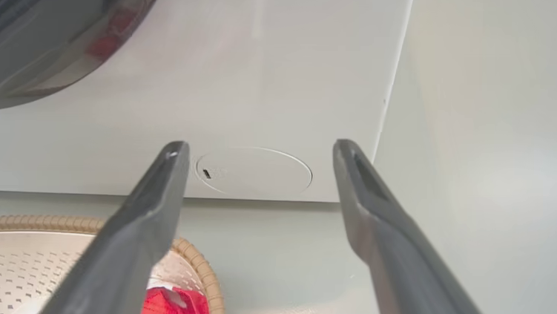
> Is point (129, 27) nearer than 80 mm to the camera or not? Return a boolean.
false
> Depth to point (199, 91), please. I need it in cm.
That's 27.5 cm.
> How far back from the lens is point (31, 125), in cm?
Maybe 32.5 cm.
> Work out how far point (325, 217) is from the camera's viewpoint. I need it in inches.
About 17.7 in from the camera.
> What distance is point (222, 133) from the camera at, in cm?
Maybe 31.9 cm.
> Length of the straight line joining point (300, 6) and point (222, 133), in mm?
Around 143 mm.
